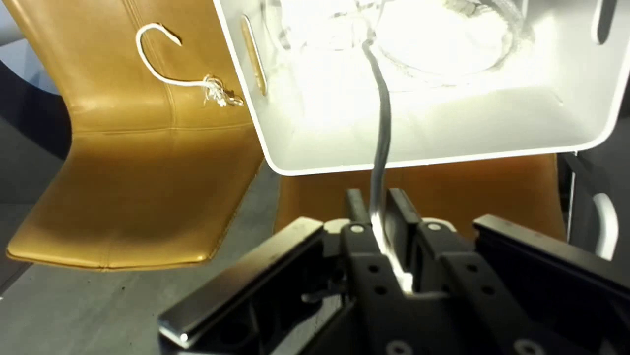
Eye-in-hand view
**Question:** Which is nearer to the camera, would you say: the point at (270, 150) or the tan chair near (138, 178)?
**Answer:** the point at (270, 150)

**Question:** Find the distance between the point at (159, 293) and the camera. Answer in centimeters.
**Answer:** 58.3 cm

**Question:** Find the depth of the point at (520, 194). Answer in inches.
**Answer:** 18.3 in

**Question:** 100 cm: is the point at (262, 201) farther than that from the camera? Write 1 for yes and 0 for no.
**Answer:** 0

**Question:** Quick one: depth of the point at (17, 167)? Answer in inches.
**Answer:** 74.7 in

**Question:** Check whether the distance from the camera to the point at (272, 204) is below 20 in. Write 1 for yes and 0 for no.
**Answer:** 0

